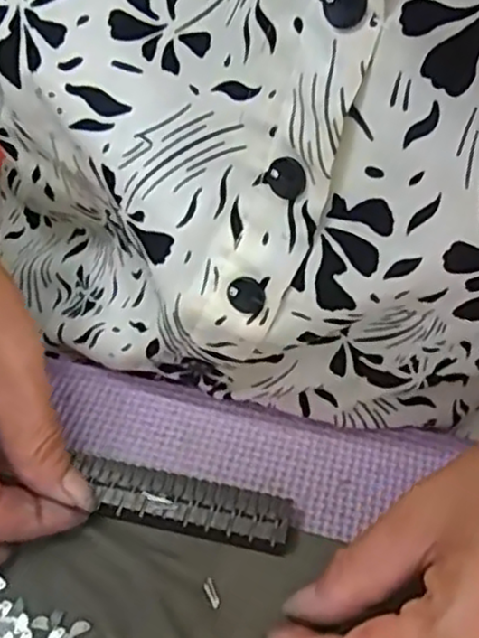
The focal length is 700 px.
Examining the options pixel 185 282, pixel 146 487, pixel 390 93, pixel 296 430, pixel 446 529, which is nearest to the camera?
pixel 390 93

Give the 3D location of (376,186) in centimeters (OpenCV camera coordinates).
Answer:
(3.7, -3.6, 18.7)

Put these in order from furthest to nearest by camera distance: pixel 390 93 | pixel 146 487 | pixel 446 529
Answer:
pixel 146 487, pixel 446 529, pixel 390 93

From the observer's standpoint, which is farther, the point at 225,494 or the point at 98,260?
the point at 98,260

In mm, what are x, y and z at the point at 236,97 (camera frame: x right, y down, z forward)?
(-1, -64, 200)

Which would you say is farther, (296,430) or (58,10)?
(296,430)

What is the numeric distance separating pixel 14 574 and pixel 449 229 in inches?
7.24

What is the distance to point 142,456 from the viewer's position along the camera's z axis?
28.3 cm

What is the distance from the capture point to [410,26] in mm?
163

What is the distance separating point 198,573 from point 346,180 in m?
0.146

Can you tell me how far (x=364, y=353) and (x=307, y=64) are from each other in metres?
0.102

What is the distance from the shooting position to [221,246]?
0.222 metres

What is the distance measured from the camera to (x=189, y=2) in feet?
0.643

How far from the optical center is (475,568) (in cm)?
18.0

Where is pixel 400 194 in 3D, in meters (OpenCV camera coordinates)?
(0.043, -0.033, 0.185)

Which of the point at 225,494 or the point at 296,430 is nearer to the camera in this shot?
the point at 225,494

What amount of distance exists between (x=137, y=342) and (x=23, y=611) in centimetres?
9.6

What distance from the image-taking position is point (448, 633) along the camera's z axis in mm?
174

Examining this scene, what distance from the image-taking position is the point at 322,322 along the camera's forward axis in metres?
0.217

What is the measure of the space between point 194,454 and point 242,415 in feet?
0.085

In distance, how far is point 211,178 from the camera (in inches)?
8.48

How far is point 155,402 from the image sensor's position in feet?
0.984
